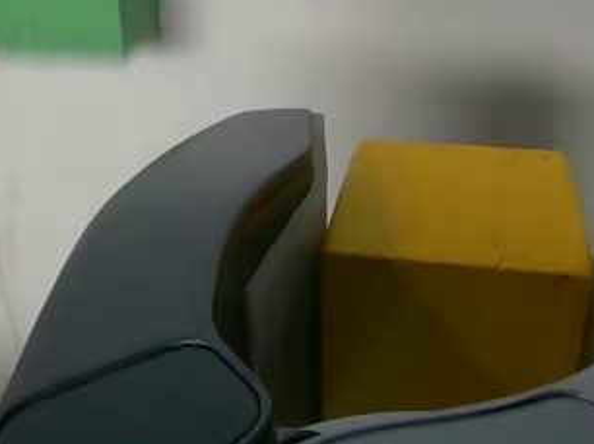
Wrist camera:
Question: How far away from the viewer does the yellow cube at (x=461, y=276) sit? Answer in millimeters. Leave out the unit.
Answer: 110

Question: How far apart are the point at (x=14, y=161) and the point at (x=558, y=105) in real space, point to point? Answer in millimeters. Leave out the unit.
Answer: 198

Question: How far is the point at (x=429, y=132) from me, looking through this camera? Answer in millimeters. Leave out the unit.
Answer: 263

Question: How far off is the point at (x=429, y=132) from the yellow cube at (x=461, y=276)? Answer in millimeters. Leave out the unit.
Answer: 160

Question: Work out how far the point at (x=455, y=121) is from the camera's viewpoint. Answer in millimeters. Leave out the unit.
Answer: 260

Question: From the camera's point of view, is the point at (x=558, y=105) or the point at (x=169, y=396) farther away?
Answer: point at (x=558, y=105)

Question: Which is at less depth: the point at (x=57, y=94) or the point at (x=131, y=0)?
Answer: point at (x=131, y=0)

